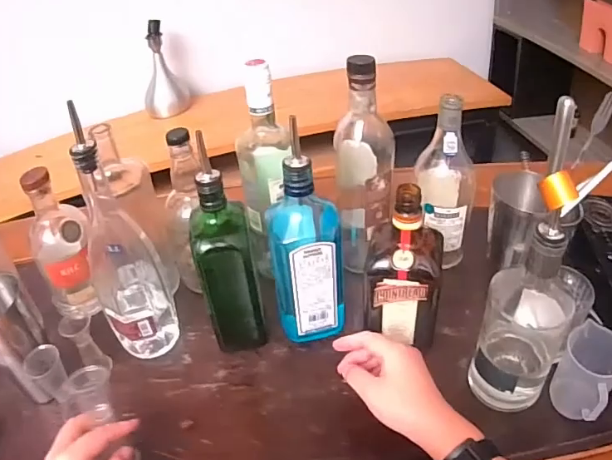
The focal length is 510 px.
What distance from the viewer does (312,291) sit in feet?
1.89

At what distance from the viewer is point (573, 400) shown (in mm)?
511

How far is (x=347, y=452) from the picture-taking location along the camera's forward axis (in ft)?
1.63

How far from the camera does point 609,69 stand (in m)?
1.38

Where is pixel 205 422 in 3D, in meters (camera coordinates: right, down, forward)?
(-0.114, 0.215, 0.542)

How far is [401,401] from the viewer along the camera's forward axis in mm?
453

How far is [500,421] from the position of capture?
51.2cm

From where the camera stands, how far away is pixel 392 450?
49.4cm

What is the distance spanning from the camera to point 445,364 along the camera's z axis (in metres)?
0.58

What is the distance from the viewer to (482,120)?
1667 mm
